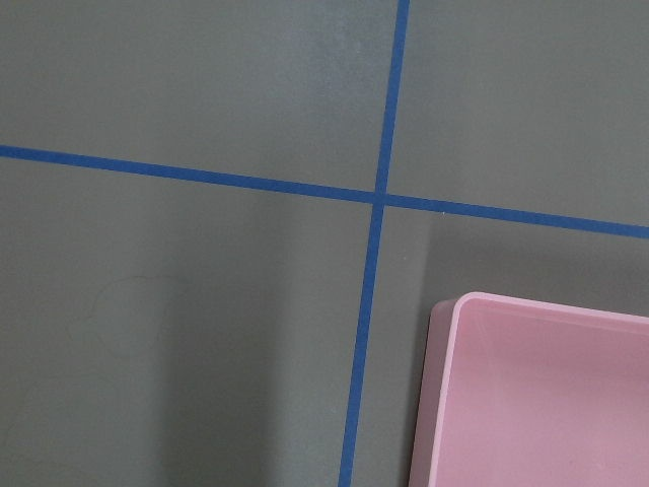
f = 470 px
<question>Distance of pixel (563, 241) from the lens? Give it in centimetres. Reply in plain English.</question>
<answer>It's about 40.4 cm away.</answer>
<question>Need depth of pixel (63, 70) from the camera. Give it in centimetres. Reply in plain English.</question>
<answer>41.7 cm, roughly.</answer>
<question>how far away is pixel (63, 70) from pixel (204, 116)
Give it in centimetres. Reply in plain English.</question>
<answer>Somewhere around 13.4 cm.</answer>
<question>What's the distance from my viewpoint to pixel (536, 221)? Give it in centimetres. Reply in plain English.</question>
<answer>About 40.6 cm.</answer>
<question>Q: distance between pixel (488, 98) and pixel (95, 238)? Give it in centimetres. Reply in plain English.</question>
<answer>Roughly 36.4 cm in a straight line.</answer>
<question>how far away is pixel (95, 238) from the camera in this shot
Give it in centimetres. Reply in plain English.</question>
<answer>That's 40.6 cm.</answer>
